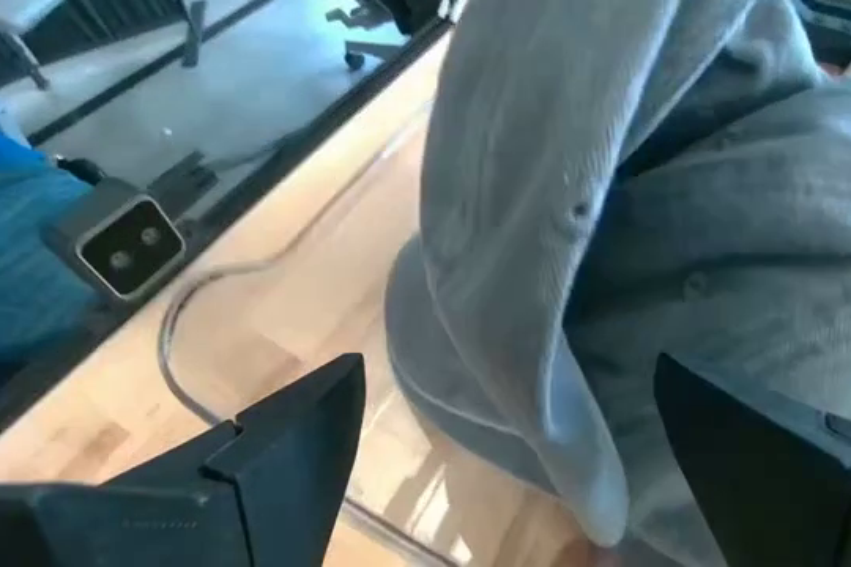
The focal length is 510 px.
the cap at <714, 270> alignment move from the gripper's centerline ... Right: 5 centimetres and up: 1 centimetre
the cap at <714, 270> forward distance from tips along the tool axis ... 3 centimetres
